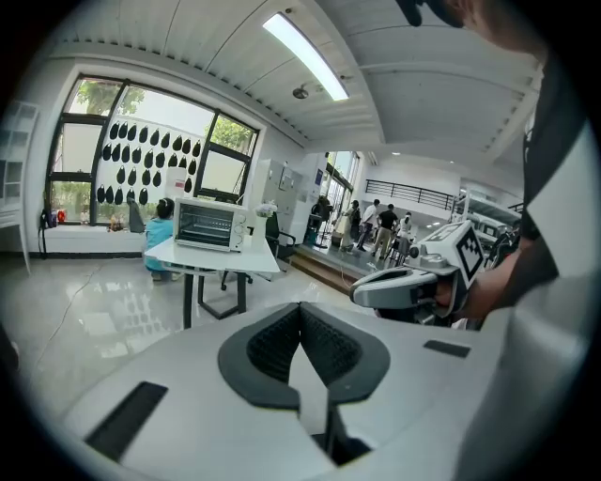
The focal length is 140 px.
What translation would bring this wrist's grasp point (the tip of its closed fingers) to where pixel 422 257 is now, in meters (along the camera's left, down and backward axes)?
(-0.160, -0.022, -0.049)

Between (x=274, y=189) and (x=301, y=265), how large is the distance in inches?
60.08

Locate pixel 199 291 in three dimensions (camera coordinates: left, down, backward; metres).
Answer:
(0.946, 0.533, -1.125)

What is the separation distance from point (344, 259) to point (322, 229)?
169.9 centimetres

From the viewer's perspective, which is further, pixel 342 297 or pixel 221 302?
pixel 342 297

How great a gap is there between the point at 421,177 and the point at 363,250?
341.3 cm

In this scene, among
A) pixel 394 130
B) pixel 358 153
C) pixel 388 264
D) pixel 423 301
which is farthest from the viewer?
pixel 358 153

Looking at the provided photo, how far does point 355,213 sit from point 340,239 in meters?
0.94

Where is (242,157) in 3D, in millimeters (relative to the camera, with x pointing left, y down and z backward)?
(1164, -1585, -2567)

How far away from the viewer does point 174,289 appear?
3.992 feet

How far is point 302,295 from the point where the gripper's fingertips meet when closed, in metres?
1.93

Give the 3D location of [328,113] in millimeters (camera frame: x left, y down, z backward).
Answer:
(-515, -2235, -2103)

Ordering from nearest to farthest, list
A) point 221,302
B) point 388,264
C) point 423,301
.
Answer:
point 423,301
point 221,302
point 388,264

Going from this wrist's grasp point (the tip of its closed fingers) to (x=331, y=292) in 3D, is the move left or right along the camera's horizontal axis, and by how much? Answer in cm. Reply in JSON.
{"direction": "right", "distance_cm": 47.6}

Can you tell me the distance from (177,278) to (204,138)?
7.554 feet

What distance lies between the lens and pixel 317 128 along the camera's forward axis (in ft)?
8.80

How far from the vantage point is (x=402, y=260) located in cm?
332.8

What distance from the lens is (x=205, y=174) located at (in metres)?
2.17

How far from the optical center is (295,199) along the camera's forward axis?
10.165ft

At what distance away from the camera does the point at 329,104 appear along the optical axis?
6.111 ft

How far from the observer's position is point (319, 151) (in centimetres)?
317.8

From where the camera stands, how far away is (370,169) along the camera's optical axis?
497.1 centimetres

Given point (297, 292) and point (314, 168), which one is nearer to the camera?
point (297, 292)

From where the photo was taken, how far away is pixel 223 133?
213.1 cm

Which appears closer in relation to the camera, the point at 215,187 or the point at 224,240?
the point at 224,240

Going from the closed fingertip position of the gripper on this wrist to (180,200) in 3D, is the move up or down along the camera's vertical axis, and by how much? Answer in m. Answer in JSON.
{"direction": "up", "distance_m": 0.250}

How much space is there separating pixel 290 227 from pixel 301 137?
2.26 m
